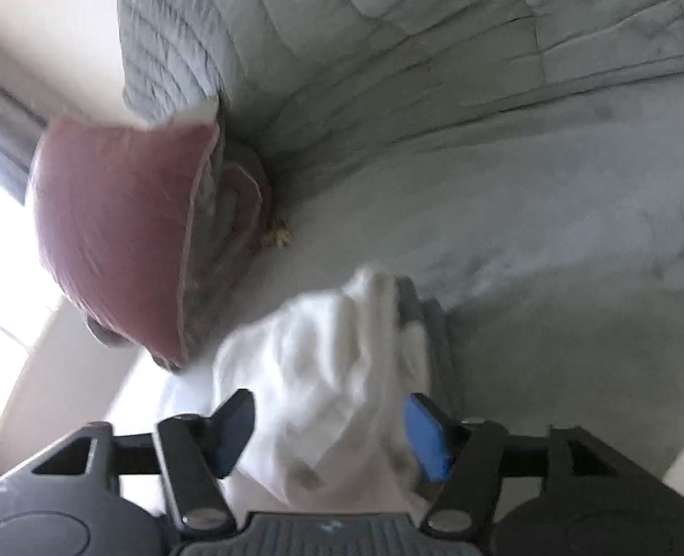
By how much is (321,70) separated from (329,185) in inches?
7.47

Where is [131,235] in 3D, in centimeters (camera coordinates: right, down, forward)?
(-30.8, -6.6, 55.6)

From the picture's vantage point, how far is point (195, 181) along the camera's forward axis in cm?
54.4

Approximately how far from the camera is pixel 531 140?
32.8 cm

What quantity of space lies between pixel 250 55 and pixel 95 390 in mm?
2197

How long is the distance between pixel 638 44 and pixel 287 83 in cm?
48.0

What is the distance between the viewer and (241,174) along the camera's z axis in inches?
30.36

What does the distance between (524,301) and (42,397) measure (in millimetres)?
2565

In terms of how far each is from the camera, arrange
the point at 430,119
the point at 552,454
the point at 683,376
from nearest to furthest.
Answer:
the point at 552,454, the point at 683,376, the point at 430,119

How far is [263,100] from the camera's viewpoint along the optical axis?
63.6 cm

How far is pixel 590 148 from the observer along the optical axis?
0.272 m

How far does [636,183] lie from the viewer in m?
0.226

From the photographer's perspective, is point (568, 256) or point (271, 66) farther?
point (271, 66)

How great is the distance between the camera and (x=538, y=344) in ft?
0.762

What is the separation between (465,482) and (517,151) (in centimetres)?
33.8

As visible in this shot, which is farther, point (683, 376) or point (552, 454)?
point (683, 376)

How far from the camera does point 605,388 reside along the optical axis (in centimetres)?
18.1

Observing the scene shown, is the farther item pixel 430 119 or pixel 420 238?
pixel 430 119

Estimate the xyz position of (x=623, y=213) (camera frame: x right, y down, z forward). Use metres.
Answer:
(0.186, -0.045, 0.227)

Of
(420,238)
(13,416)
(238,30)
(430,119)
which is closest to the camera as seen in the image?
(420,238)

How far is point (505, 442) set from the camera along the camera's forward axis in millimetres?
81

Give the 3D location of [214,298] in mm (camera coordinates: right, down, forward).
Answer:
(-243, 37, 767)

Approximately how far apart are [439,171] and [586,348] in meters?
0.262
